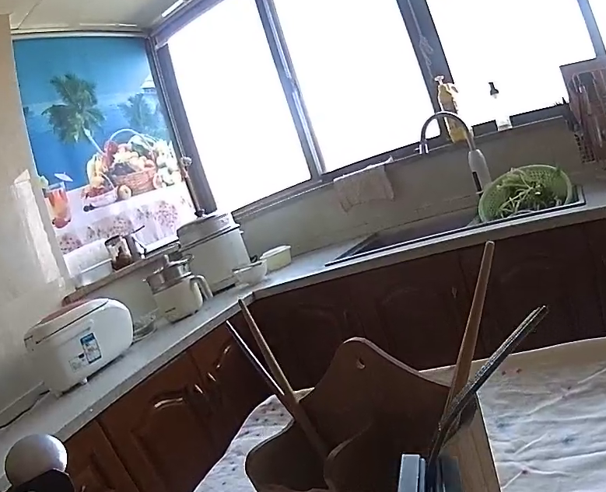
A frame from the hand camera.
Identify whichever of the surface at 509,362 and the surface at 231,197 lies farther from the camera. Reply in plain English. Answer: the surface at 231,197
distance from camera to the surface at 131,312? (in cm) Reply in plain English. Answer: Its depth is about 176cm.
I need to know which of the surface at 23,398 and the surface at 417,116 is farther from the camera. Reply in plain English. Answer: That's the surface at 417,116.
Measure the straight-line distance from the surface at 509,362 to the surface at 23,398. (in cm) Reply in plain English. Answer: 149cm or so.
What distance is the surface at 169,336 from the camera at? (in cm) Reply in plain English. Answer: Roughly 142cm.
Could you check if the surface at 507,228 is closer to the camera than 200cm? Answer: yes
